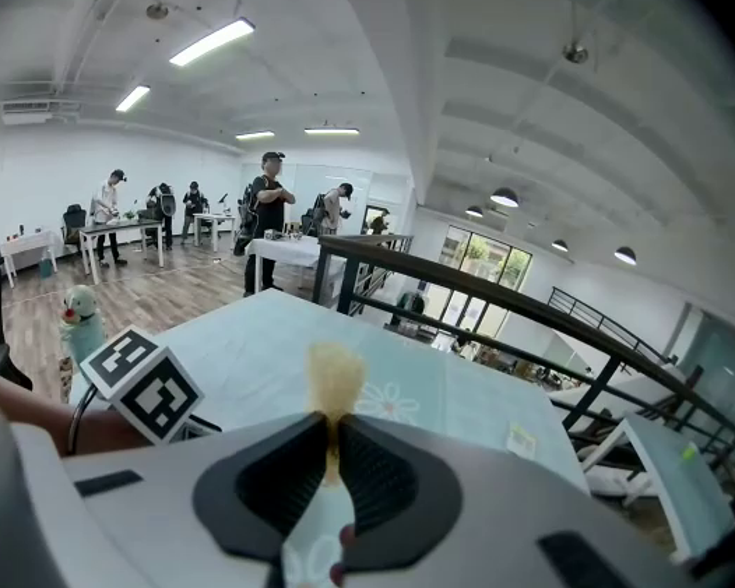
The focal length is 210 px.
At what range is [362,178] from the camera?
15.096 ft

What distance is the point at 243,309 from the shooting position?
0.640 m

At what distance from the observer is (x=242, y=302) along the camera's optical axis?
68.4 cm

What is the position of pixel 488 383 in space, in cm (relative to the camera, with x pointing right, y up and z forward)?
(38.6, -27.0, 59.4)

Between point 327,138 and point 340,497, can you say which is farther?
point 327,138

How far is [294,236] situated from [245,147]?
4389mm

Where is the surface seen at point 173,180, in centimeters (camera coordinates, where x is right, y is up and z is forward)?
(-408.3, 262.7, 320.9)

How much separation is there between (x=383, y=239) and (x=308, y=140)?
13.155 feet

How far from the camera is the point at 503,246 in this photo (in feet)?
18.594

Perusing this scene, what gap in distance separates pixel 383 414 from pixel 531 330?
6.326m

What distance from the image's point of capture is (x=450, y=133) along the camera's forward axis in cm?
364.7

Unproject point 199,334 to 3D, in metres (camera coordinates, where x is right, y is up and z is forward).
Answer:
(-0.454, -0.104, 0.457)

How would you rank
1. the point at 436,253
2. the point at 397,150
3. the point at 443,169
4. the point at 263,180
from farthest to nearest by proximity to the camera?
1. the point at 436,253
2. the point at 443,169
3. the point at 397,150
4. the point at 263,180

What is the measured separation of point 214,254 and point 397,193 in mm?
4223

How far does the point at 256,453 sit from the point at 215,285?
3063mm

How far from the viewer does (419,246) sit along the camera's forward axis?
612.1 centimetres

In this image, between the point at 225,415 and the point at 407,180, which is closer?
the point at 225,415

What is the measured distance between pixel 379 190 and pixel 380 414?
203.83 inches

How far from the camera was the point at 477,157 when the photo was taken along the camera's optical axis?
13.450 feet

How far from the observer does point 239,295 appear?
2.326m

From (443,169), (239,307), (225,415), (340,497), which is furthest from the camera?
(443,169)

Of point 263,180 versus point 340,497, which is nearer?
point 340,497

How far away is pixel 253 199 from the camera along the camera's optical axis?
179.6 cm
